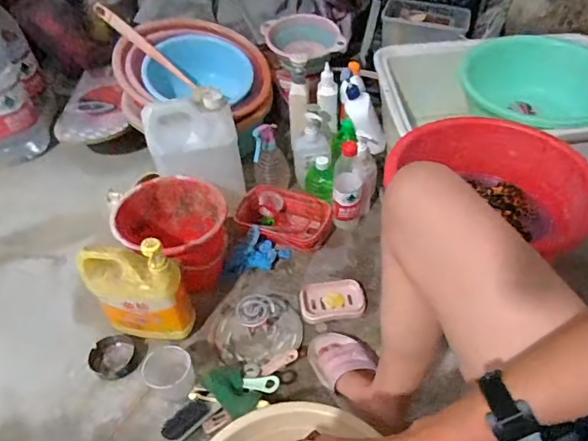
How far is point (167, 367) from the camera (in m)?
0.75
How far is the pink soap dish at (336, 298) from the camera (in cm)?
93.2
